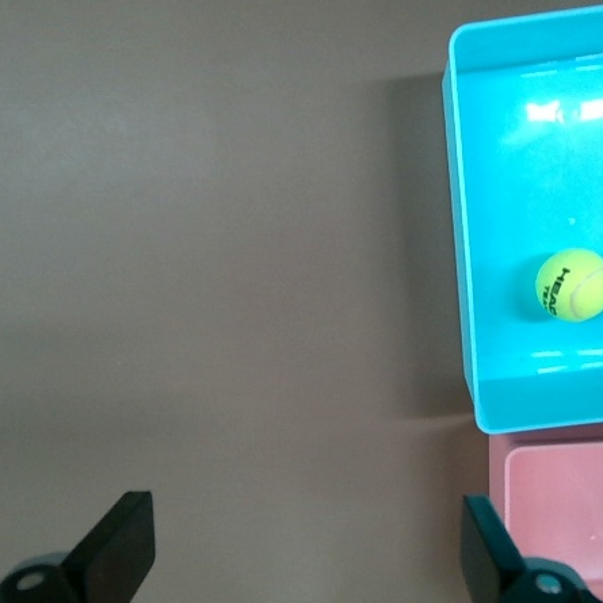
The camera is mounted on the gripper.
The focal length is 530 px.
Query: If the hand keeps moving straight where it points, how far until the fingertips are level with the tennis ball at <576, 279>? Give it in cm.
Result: ~29.6 centimeters.
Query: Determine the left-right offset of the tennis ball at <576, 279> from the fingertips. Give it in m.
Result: Right 0.213 meters.
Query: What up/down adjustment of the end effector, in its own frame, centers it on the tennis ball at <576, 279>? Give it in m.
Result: Up 0.058 meters.
